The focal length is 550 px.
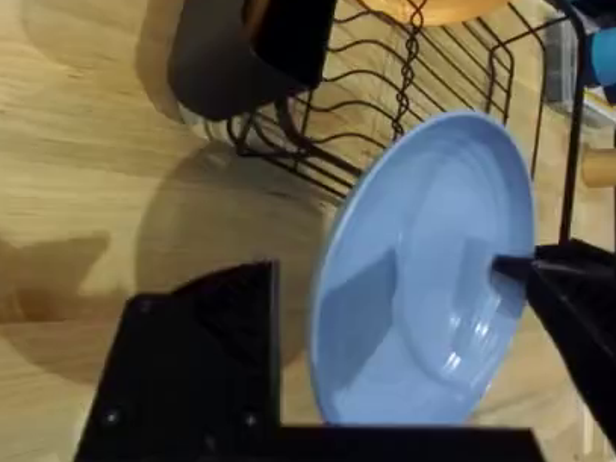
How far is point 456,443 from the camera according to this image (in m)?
0.12

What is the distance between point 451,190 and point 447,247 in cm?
3.2

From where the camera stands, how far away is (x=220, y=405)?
12.8 cm

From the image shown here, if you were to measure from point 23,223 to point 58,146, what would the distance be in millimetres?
50

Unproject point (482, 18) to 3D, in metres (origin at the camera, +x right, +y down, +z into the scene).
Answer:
(0.204, -0.249, 0.659)

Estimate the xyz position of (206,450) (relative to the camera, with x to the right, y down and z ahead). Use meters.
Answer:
(-0.022, 0.047, 0.117)

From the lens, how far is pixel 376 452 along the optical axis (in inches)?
4.49

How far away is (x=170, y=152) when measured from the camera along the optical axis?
0.37 m

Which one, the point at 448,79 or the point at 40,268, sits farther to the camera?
the point at 448,79

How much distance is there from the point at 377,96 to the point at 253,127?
6.23 inches

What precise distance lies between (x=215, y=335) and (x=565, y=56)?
0.75 meters

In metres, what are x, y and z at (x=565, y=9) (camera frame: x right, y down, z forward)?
(0.287, -0.247, 0.632)

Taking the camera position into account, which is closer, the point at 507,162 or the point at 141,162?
the point at 507,162

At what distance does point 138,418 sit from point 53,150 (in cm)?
24.1

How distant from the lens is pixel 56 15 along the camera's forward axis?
0.32 m

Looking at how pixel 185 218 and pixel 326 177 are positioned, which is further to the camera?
pixel 326 177

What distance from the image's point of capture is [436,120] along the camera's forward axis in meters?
0.25

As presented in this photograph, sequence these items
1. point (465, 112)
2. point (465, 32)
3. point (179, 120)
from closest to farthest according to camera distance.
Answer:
point (465, 112)
point (179, 120)
point (465, 32)

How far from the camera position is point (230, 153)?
406 millimetres

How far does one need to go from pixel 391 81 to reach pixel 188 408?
0.46m

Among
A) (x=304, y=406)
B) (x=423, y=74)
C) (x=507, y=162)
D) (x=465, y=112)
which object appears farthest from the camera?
(x=423, y=74)

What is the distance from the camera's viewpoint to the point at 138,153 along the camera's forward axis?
0.35m

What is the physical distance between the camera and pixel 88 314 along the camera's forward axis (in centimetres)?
32.9
